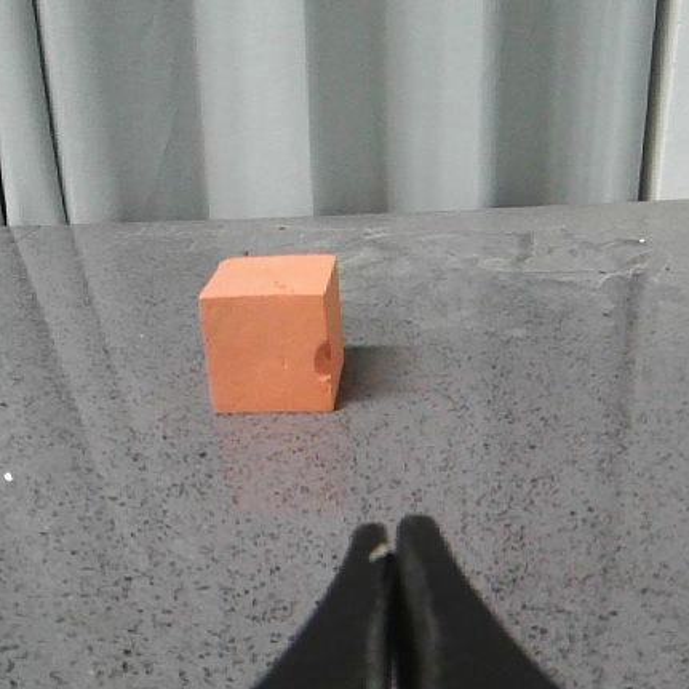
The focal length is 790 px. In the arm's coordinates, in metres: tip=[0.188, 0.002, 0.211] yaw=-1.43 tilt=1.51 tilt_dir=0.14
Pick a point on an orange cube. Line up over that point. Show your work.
Orange cube: at (270, 307)
Where the gripper would land: below the picture
Offset right in the picture ≈ -0.063 m
Offset up in the picture ≈ 0.249 m
Picture right, in the arm's axes = (cos(yaw), sin(yaw)) = (cos(-1.43), sin(-1.43)) = (0.140, -0.990)
Picture up, in the arm's axes = (-sin(yaw), cos(yaw)) = (0.990, 0.140)
Move = offset right × picture right + offset up × picture up = -0.063 × (0.140, -0.990) + 0.249 × (0.990, 0.140) = (0.238, 0.097) m
New position = tip + move = (0.188, 0.002) + (0.238, 0.097) = (0.426, 0.099) m
Distance to move = √(0.238² + 0.097²) = 0.257 m
Lined up to begin with (within 0.02 m)? 0.257 ≥ 0.02, so no
